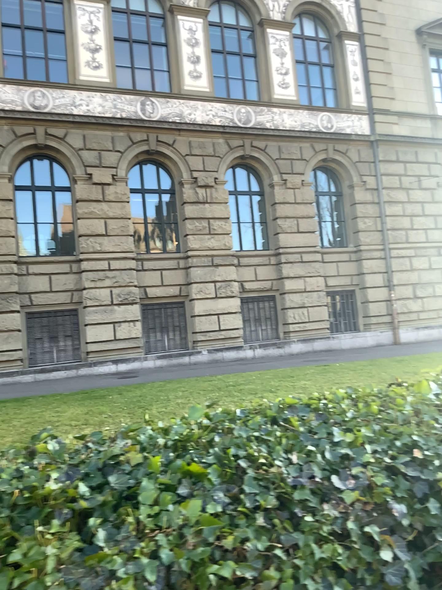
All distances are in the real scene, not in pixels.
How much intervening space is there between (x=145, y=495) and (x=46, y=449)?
41 cm

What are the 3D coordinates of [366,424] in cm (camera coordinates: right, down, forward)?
(50, 46, 167)

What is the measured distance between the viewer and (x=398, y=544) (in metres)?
1.26

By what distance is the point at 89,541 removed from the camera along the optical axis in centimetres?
115

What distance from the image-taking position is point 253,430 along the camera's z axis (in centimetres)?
159

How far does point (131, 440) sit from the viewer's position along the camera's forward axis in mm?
1645

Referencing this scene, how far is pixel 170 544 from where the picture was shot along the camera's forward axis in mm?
1144

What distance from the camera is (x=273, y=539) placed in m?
1.19

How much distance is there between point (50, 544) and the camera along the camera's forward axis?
3.66 feet

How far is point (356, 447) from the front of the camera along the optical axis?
1.52 meters

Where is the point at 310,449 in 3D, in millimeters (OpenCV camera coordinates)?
(279, 494, 1499)

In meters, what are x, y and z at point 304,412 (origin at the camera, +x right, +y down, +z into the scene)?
(0.30, 0.45, 1.76)

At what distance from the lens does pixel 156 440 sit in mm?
1598

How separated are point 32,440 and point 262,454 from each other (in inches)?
30.3

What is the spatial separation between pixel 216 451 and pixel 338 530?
406 millimetres
